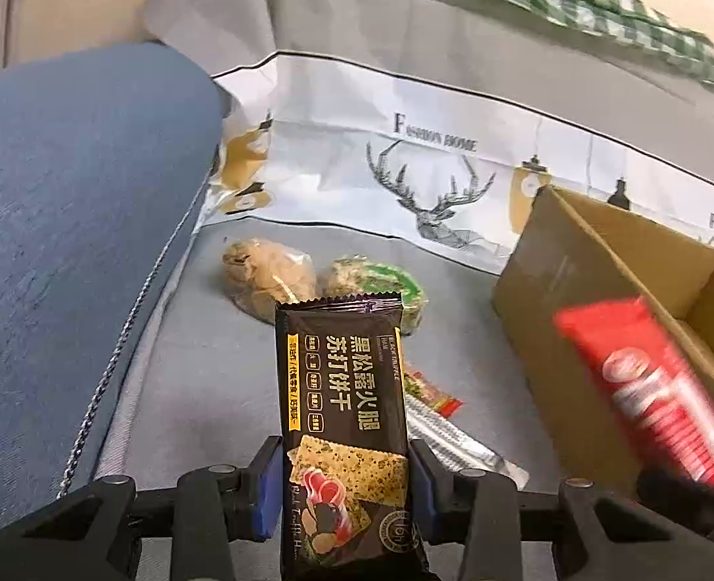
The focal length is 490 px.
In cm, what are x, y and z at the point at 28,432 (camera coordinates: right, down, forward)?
(-11.0, 4.5, 13.1)

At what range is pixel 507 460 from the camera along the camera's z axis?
290mm

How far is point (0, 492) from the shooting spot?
0.108 metres

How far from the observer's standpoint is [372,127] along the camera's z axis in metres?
0.609

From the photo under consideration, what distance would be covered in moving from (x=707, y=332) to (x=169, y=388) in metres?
0.558

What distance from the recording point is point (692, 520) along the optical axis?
106 millimetres

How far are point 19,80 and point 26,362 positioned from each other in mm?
173

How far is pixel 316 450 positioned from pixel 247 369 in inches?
7.29

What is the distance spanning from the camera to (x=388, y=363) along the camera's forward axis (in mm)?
151

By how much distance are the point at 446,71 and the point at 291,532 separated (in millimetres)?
630

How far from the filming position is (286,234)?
0.471 m

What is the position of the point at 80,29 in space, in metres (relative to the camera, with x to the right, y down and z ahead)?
(-0.482, -0.474, 0.675)

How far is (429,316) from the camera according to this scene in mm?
416

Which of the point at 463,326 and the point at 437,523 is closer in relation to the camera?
the point at 437,523

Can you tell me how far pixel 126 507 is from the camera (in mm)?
76

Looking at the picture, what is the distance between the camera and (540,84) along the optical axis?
63.1 cm

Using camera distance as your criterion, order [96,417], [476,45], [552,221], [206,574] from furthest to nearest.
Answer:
[476,45] > [552,221] > [96,417] > [206,574]

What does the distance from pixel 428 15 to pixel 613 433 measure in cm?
56.7

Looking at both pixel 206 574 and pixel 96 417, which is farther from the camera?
pixel 96 417

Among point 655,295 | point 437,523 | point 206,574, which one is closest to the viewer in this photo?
point 206,574

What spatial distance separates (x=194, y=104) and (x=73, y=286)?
28.0cm

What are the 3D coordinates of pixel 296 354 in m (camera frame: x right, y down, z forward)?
(-0.019, 0.020, 0.151)

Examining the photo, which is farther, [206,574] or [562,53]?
[562,53]
